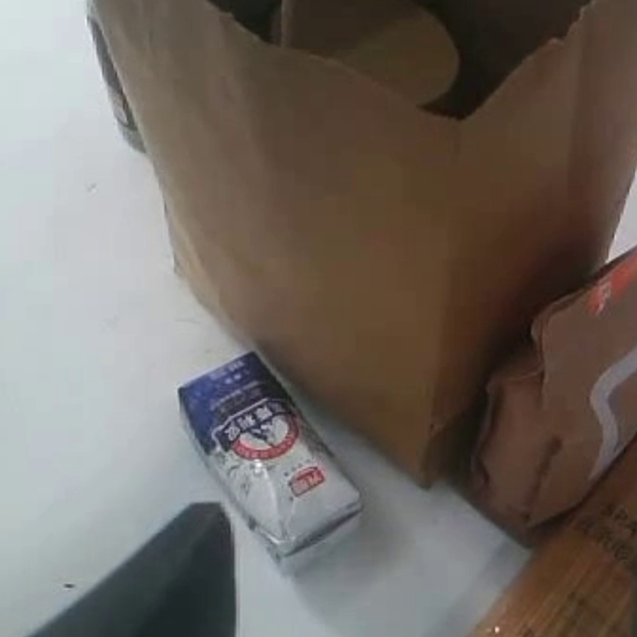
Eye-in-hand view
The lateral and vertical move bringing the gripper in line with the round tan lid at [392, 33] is 2 cm left and 5 cm up.
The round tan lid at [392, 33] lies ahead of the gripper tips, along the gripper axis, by 38 cm.
